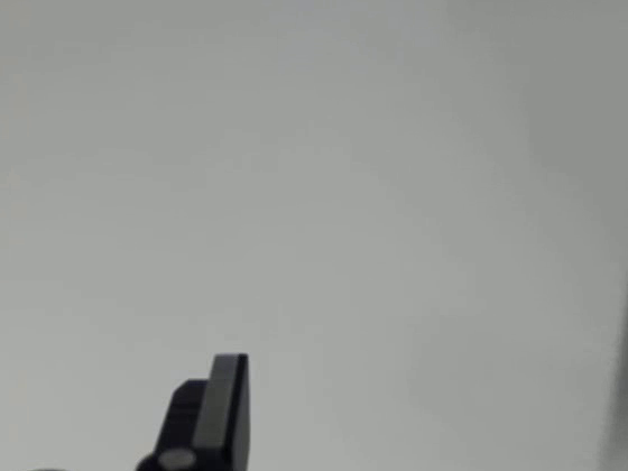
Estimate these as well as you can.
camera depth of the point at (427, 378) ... 22.8 centimetres.
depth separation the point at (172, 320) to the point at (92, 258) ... 6.0 centimetres.
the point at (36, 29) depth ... 51.7 centimetres.
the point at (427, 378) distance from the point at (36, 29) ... 40.4 centimetres.
